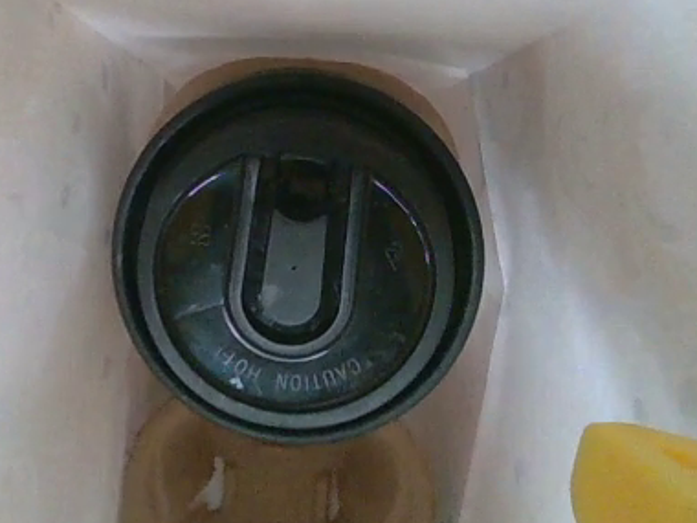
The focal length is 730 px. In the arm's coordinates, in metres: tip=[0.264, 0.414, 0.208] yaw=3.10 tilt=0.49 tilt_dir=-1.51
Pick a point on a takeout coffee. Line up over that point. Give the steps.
Takeout coffee: at (298, 252)
Spot straight below the gripper: (268, 348)
Error right in the picture ≈ 0.006 m
Error up in the picture ≈ 0.022 m
Picture right, in the arm's axes = (cos(yaw), sin(yaw)) = (cos(3.10), sin(3.10)) = (-0.999, 0.042)
Picture up, in the arm's axes = (-sin(yaw), cos(yaw)) = (-0.042, -0.999)
Move = error right × picture right + error up × picture up = 0.006 × (-0.999, 0.042) + 0.022 × (-0.042, -0.999) = (-0.007, -0.022) m
New position = tip + move = (0.264, 0.414) + (-0.007, -0.022) = (0.257, 0.392) m
Distance to move = √((-0.007)² + (-0.022)²) = 0.023 m
Already lined up (within 0.02 m)? 0.023 ≥ 0.02, so no
